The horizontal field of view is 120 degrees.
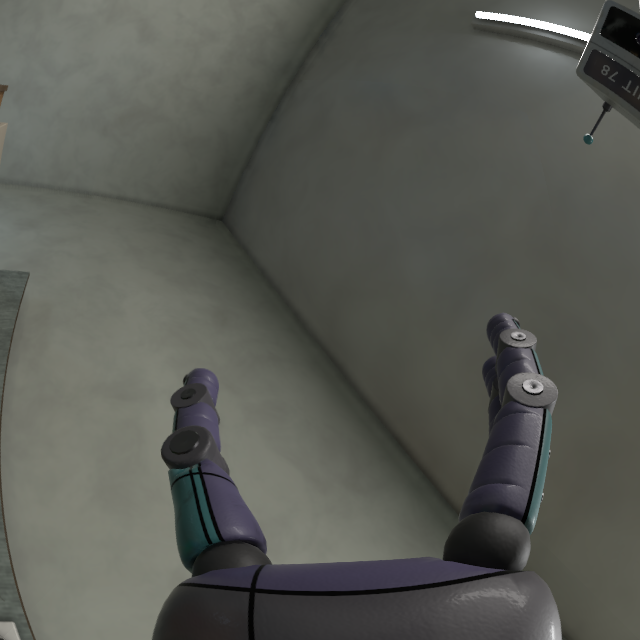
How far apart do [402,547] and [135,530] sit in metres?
0.599

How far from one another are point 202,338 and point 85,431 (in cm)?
48.0

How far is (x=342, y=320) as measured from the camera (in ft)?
3.736

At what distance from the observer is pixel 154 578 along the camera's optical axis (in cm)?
32.0

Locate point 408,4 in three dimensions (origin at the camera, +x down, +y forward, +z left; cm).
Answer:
(-155.6, 88.4, -43.7)

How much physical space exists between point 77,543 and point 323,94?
1857 millimetres

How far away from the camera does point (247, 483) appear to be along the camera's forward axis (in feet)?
1.905

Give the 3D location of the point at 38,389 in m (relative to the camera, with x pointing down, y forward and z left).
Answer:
(0.150, 0.450, 0.607)

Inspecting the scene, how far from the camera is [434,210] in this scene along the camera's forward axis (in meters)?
0.883

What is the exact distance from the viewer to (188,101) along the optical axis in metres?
1.273

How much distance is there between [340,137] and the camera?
1181 mm

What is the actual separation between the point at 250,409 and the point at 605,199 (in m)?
1.108

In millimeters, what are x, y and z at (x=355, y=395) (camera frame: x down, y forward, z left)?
(267, 1055, -125)

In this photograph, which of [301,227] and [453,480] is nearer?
[453,480]

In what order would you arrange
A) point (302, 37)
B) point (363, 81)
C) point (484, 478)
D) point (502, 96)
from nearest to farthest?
point (484, 478) < point (502, 96) < point (363, 81) < point (302, 37)

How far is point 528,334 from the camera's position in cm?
6.8

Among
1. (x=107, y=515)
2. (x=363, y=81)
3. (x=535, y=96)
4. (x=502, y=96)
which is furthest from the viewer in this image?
(x=363, y=81)

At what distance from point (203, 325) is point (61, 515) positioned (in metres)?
0.718

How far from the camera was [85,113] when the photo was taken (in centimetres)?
98.0

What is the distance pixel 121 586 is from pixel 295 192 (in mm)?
1518

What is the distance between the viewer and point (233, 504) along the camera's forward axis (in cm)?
4.7

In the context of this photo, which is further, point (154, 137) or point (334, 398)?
point (154, 137)

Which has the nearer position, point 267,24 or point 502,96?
point 502,96
